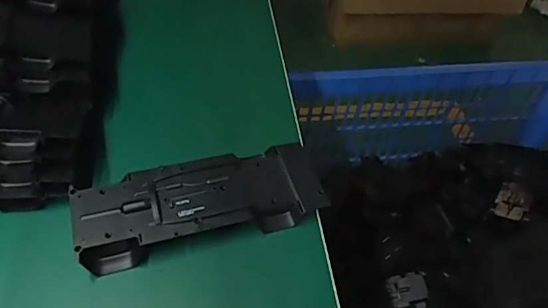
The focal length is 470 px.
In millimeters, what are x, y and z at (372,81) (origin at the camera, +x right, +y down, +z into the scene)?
(216, -158, 1021)

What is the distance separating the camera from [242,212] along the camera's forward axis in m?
0.357

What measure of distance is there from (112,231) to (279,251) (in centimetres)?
12.5

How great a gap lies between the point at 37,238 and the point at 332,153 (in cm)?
91.3

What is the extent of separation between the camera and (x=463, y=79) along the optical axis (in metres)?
1.059

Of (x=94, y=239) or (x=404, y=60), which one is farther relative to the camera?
(x=404, y=60)

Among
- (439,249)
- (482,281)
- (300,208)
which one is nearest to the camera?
(300,208)

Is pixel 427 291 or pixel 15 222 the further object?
pixel 427 291

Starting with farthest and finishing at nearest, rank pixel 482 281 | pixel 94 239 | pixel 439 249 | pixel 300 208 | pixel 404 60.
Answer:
pixel 404 60 → pixel 439 249 → pixel 482 281 → pixel 300 208 → pixel 94 239

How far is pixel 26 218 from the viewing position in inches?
14.31

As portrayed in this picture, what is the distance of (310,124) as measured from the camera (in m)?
1.120

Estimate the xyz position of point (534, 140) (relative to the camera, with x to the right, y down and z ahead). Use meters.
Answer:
(0.716, -0.037, 1.285)

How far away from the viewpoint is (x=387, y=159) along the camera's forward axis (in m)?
1.251

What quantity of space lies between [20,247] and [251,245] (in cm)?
17.2

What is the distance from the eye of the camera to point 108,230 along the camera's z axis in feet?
1.119

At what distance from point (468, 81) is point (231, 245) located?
0.892m

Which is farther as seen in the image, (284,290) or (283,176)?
(283,176)

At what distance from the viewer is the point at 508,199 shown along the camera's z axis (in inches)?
40.63

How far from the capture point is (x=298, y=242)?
365 mm

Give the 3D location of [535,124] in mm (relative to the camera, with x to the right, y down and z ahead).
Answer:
(686, -78, 1229)

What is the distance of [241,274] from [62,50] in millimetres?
254

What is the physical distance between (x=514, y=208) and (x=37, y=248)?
3.091ft

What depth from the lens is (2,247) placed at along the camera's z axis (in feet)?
1.144
